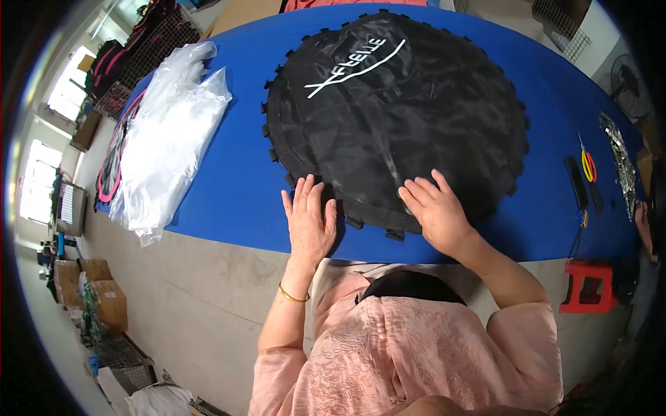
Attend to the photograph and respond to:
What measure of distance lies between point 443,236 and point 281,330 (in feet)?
1.112

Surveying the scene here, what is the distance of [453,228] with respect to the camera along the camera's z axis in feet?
1.031

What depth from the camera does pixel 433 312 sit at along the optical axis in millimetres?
266

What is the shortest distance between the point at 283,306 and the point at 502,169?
1.795 ft

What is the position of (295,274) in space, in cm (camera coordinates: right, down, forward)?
(-8.5, 12.6, 37.6)

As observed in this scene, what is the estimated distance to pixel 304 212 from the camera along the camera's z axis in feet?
1.246

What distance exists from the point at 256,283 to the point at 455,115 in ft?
4.418

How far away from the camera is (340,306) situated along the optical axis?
48.3 cm

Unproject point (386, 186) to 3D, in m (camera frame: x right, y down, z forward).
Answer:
(0.093, -0.041, 0.429)

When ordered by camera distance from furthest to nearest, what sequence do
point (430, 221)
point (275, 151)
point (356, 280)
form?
point (356, 280)
point (275, 151)
point (430, 221)

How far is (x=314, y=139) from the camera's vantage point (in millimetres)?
469

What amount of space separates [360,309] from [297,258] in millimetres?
146

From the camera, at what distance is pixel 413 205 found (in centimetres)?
37.6

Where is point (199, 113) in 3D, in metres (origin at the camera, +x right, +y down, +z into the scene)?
(-0.437, -0.288, 0.506)

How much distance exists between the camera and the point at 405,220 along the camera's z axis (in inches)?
16.07

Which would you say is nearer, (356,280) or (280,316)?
(280,316)

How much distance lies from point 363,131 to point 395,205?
18.0cm

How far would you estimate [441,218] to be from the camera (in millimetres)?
322

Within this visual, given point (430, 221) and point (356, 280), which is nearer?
point (430, 221)

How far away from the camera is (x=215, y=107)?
0.512m

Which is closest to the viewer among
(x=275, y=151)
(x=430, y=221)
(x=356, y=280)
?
(x=430, y=221)

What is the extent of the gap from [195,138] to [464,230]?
27.76 inches
